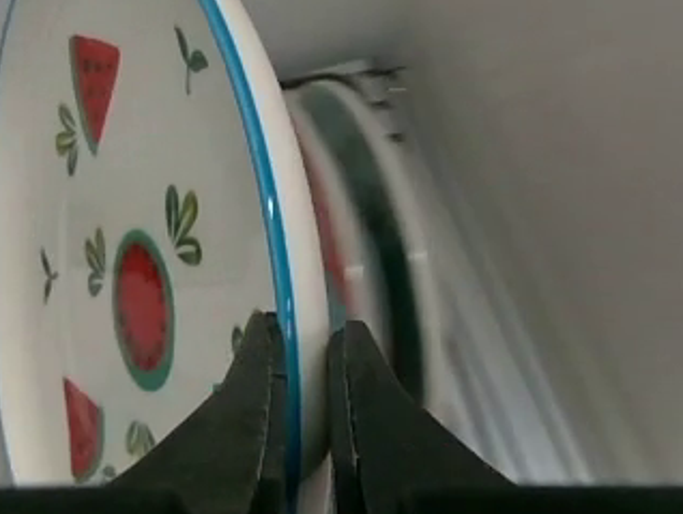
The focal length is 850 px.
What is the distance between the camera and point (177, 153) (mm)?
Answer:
It's roughly 214 millimeters from the lens.
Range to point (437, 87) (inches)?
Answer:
Around 23.6 inches.
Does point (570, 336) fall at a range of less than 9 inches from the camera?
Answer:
no
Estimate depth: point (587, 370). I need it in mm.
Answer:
The depth is 508 millimeters.
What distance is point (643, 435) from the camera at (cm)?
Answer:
Approximately 46.5 centimeters.
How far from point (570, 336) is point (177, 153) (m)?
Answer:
Approximately 0.360 meters.
